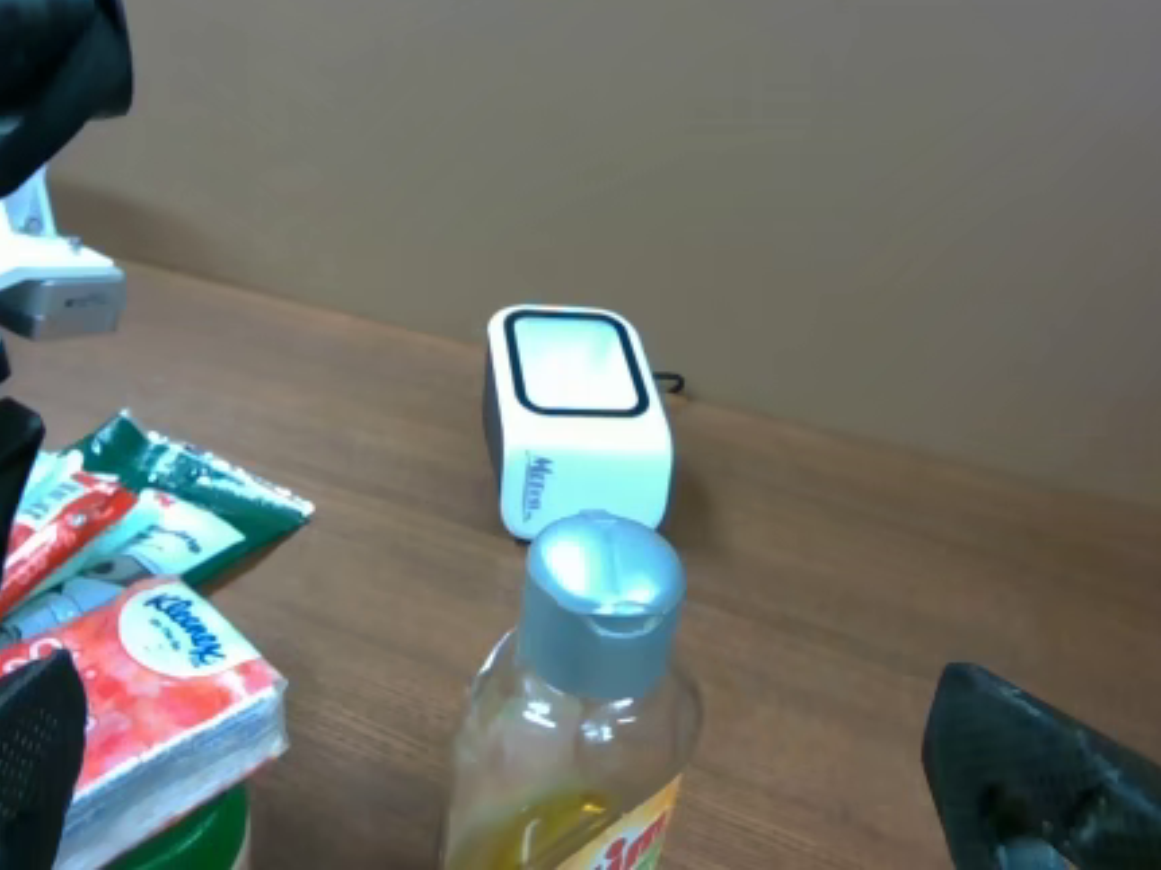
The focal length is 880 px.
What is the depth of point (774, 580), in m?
0.45
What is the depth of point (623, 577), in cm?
16.8
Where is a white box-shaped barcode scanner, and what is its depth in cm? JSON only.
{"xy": [577, 429], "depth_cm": 44.5}
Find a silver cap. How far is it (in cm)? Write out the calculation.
Position in the image: (607, 583)
Endpoints: (591, 695), (612, 516)
Size in pixels = sqrt((612 - 591)**2 + (695 - 516)**2) = 180 px
Physical size ~ 3.5 cm
Distance from the camera = focal length * physical size / size in pixels = 880 * 3.5 / 180 = 17.1 cm
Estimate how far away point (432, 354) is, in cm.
66.2
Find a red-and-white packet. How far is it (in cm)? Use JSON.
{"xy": [181, 685], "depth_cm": 19.8}
